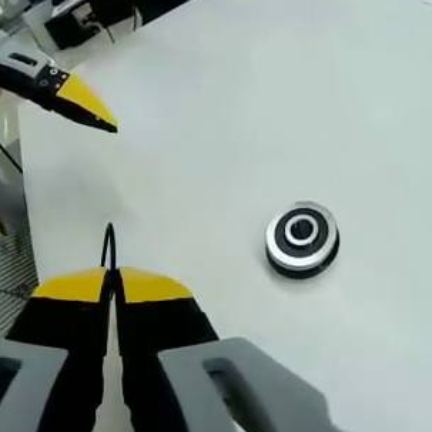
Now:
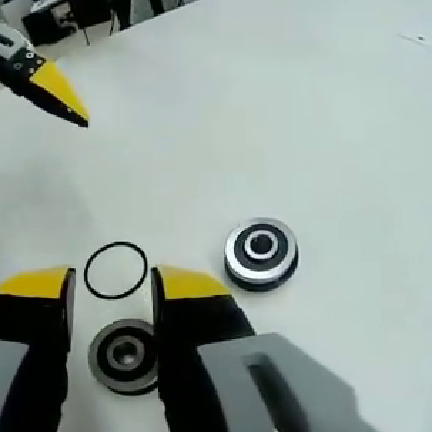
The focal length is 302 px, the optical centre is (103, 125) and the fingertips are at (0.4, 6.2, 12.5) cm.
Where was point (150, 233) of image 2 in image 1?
[189, 227]
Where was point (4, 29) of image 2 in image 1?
[27, 49]
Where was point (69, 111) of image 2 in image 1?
[97, 120]
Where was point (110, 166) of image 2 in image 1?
[145, 163]
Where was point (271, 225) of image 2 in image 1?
[311, 209]
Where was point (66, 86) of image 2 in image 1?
[92, 95]
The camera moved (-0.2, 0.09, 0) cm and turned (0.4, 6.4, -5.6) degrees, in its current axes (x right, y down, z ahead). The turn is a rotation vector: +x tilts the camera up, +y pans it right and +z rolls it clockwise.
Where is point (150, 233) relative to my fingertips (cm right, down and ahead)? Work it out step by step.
Match in image 1: (189, 227)
Lens distortion: too large to triangulate
Estimated depth ≈ 19.6 cm
Right of the camera ≈ 3.2 cm
Down from the camera ≈ 7.4 cm
Offset = (right, down, depth) - fingertips = (3.2, 7.4, 19.6) - (0.4, 6.2, 12.5) = (2.8, 1.2, 7.1) cm
Between the fingers? no
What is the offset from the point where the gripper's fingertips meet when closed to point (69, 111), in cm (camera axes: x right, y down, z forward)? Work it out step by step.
Match in image 1: (97, 120)
Lens distortion: small
Corrected for the turn = (97, 120) rotated by (-0.4, -6.4, 5.6) degrees = (64, 120)
Parallax in y = 120 - 111 = 9 px, too small to triangulate
Estimated depth ≈ 18.6 cm
Right of the camera = (x - centre x) · depth / focal length = (69 - 103) · 18.6 / 302 = -2.1 cm
Down from the camera = (y - centre y) · depth / focal length = (111 - 125) · 18.6 / 302 = -0.9 cm
Offset = (right, down, depth) - fingertips = (-2.1, -0.9, 18.6) - (0.4, 6.2, 12.5) = (-2.5, -7.1, 6.1) cm
Between the fingers? no
